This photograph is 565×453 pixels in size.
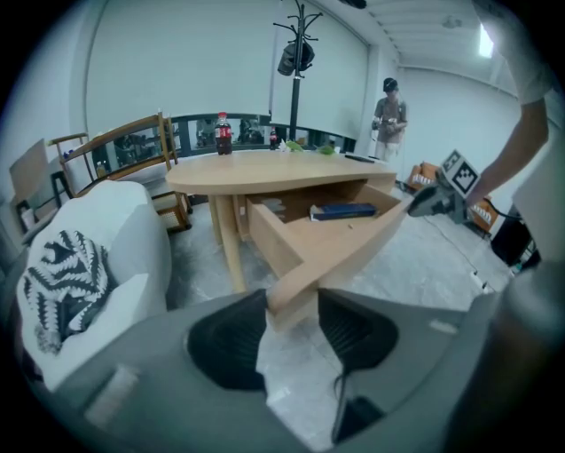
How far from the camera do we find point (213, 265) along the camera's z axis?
1.931 ft

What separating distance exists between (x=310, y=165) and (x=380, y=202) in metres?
0.218

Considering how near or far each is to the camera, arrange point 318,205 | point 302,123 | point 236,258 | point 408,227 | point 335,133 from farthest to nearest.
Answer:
point 335,133, point 302,123, point 408,227, point 318,205, point 236,258

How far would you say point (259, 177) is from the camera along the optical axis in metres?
0.195

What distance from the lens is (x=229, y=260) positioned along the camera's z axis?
1.018 feet

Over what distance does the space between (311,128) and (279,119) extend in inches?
18.22

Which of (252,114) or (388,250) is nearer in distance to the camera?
(388,250)

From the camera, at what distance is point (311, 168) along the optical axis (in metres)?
0.269

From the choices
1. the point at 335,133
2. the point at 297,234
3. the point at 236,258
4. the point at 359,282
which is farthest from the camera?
the point at 335,133

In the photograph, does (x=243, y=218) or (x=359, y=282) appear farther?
(x=359, y=282)

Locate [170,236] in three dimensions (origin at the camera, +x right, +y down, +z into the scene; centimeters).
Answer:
(-70.3, 6.8, 71.2)

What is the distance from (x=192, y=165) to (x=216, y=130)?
20.9 cm

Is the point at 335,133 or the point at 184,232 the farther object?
the point at 335,133

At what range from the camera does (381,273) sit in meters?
0.569

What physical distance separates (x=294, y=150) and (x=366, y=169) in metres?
0.372

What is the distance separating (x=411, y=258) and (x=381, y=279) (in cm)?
35.1

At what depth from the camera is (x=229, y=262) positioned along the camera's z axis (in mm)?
314

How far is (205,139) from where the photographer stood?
108.4 centimetres

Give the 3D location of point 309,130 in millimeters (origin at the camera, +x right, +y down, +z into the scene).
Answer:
(346, -1289, 1535)

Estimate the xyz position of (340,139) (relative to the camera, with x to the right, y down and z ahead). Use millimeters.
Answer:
(1011, -1534, 2000)

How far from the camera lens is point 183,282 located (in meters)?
0.491

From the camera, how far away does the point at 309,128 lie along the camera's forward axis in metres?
1.405

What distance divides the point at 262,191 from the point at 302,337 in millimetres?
464
